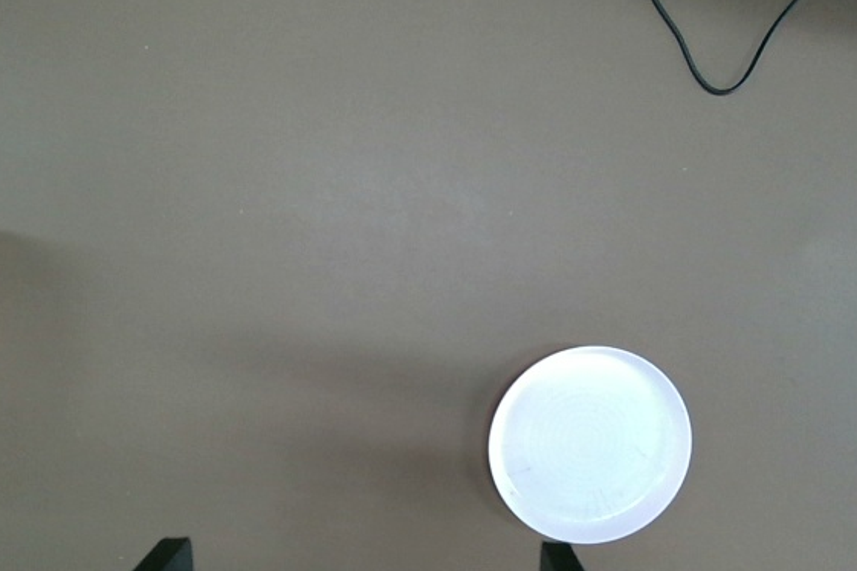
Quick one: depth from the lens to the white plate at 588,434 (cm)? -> Looks like 54.8 centimetres.
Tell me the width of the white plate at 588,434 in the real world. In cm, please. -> Something like 18.6 centimetres.
